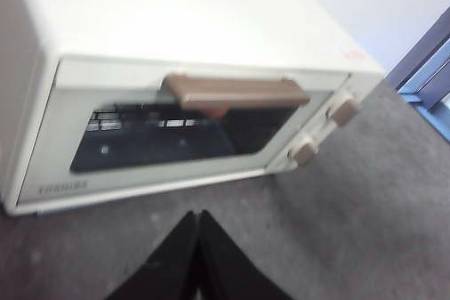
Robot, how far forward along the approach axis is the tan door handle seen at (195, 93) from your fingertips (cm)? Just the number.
15.8
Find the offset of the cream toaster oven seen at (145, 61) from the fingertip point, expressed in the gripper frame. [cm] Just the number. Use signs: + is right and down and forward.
-3.5, -1.8, +15.2
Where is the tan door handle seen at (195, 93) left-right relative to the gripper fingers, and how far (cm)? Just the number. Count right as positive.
-0.3
